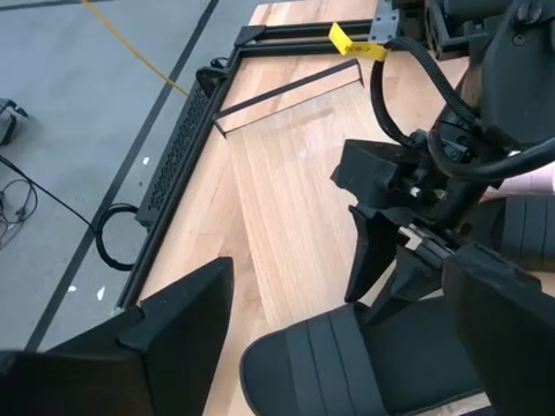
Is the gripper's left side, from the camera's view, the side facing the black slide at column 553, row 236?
no

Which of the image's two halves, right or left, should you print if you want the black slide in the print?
right

